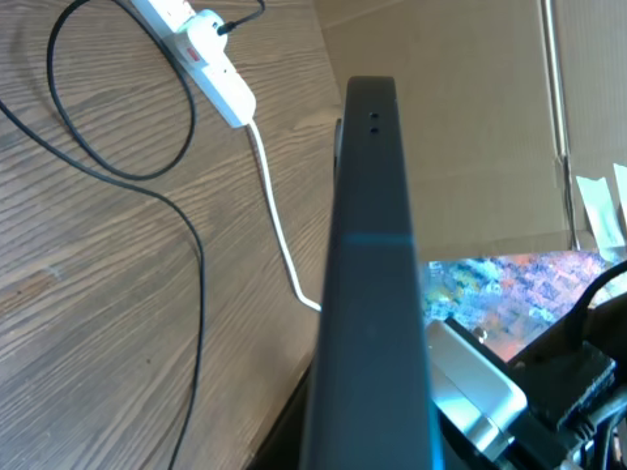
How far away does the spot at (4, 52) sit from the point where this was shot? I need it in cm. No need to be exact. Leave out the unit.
38
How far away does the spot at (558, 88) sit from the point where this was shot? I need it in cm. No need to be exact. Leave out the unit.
78
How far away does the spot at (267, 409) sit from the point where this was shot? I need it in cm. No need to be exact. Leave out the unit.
61
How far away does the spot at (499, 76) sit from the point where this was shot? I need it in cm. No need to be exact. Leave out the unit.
82
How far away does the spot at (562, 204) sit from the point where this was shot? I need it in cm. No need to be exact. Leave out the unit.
87
